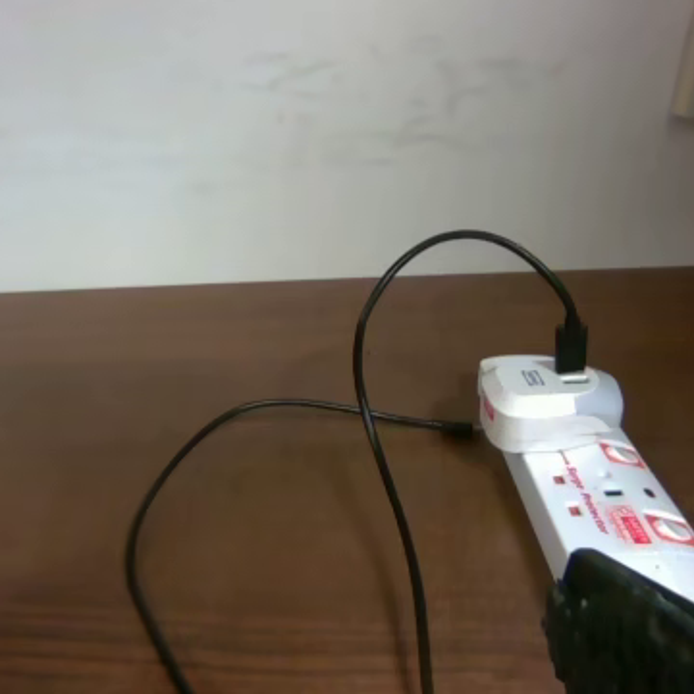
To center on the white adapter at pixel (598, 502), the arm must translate right.
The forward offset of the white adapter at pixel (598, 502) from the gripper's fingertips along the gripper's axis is 17.2 cm.
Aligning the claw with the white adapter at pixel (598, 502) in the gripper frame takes 16.1 cm right and 12.3 cm down.
